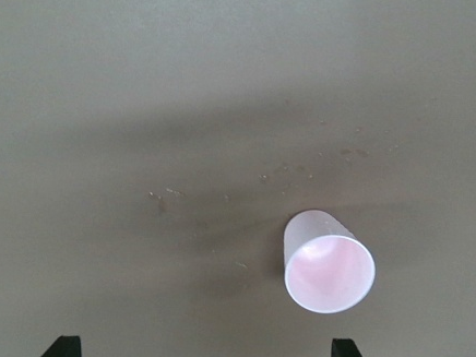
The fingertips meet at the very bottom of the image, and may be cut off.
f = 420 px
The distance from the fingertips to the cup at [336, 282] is 26 centimeters.
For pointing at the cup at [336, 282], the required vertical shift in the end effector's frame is down.
